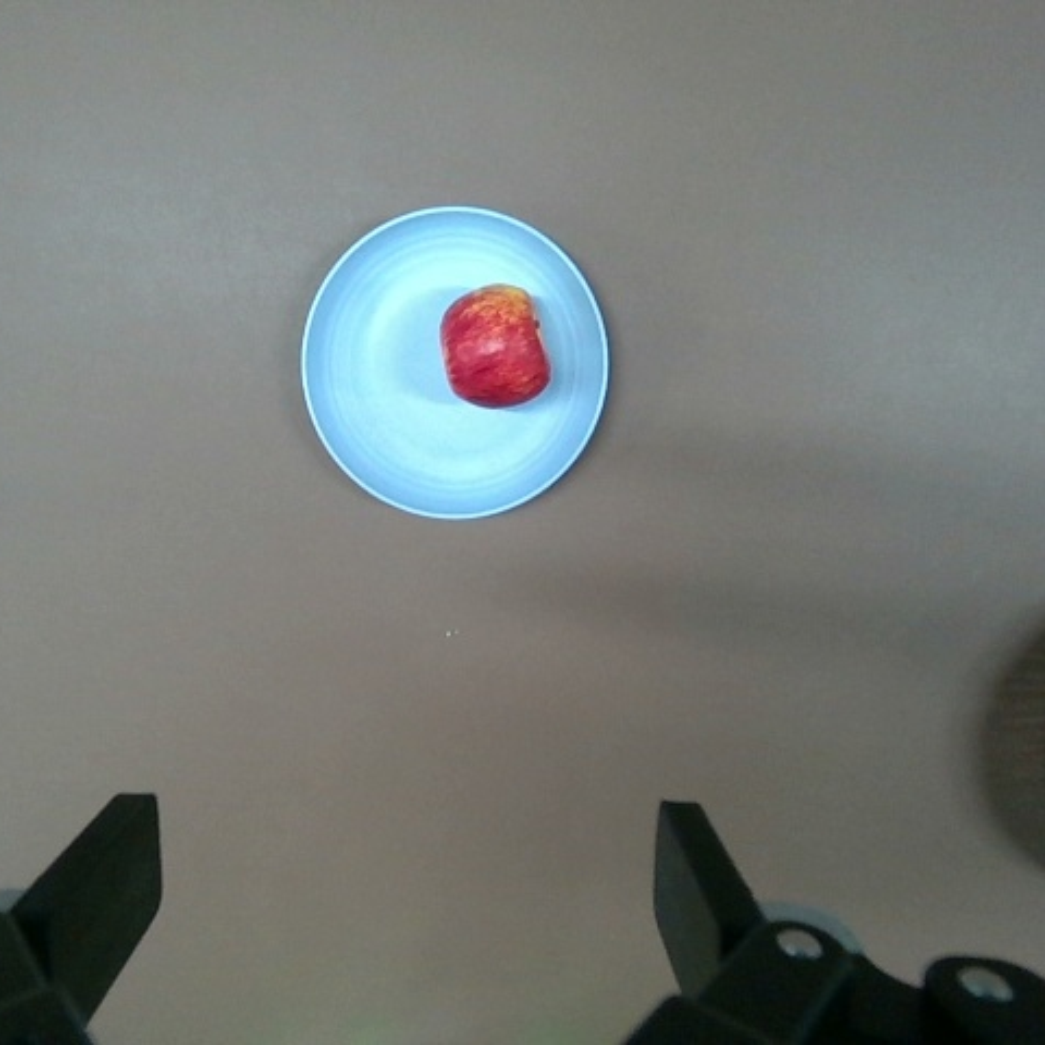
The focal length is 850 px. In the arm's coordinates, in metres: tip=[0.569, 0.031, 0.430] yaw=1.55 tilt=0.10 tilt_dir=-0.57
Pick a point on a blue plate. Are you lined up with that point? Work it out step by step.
Blue plate: at (438, 456)
Where the gripper would land: (479, 517)
Error right in the picture ≈ -0.028 m
Error up in the picture ≈ 0.040 m
Picture right, in the arm's axes = (cos(yaw), sin(yaw)) = (cos(1.55), sin(1.55)) = (0.021, 1.000)
Picture up, in the arm's axes = (-sin(yaw), cos(yaw)) = (-1.000, 0.021)
Move = error right × picture right + error up × picture up = -0.028 × (0.021, 1.000) + 0.040 × (-1.000, 0.021) = (-0.041, -0.027) m
Target = tip + move = (0.569, 0.031) + (-0.041, -0.027) = (0.528, 0.004) m
Distance to move = √((-0.041)² + (-0.027)²) = 0.049 m
Lined up (within 0.02 m)? 0.049 ≥ 0.02, so no
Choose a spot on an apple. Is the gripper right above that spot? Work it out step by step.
Apple: at (490, 332)
Where the gripper would land: (479, 517)
Error right in the picture ≈ 0.011 m
Error up in the picture ≈ 0.118 m
Picture right, in the arm's axes = (cos(yaw), sin(yaw)) = (cos(1.55), sin(1.55)) = (0.021, 1.000)
Picture up, in the arm's axes = (-sin(yaw), cos(yaw)) = (-1.000, 0.021)
Move = error right × picture right + error up × picture up = 0.011 × (0.021, 1.000) + 0.118 × (-1.000, 0.021) = (-0.118, 0.013) m
Target = tip + move = (0.569, 0.031) + (-0.118, 0.013) = (0.451, 0.044) m
Distance to move = √((-0.118)² + 0.013²) = 0.119 m
Lined up (within 0.02 m)? 0.119 ≥ 0.02, so no
